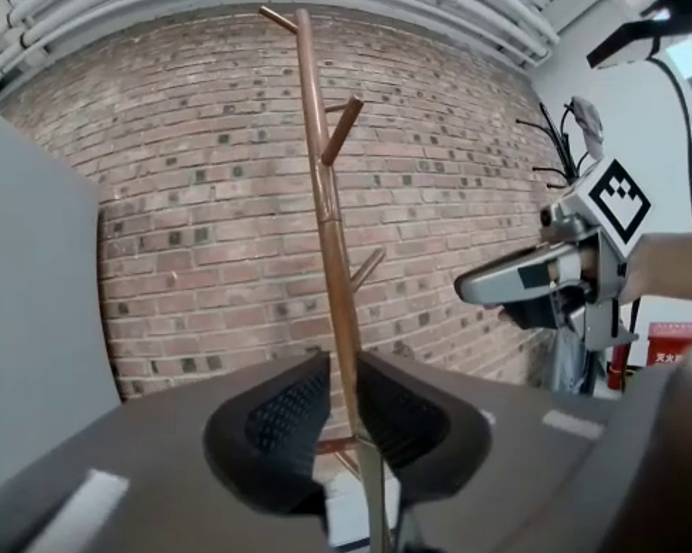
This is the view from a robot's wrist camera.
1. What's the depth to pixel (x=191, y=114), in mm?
About 479mm.
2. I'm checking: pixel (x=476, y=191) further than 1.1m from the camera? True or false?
false
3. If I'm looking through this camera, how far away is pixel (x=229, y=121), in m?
I'd estimate 0.515m.
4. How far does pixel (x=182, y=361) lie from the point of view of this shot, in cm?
I'd estimate 49.4cm.
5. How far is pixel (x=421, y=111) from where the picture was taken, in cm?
Roughly 69.2cm.
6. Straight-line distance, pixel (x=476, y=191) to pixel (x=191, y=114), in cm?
I get 109.2cm.
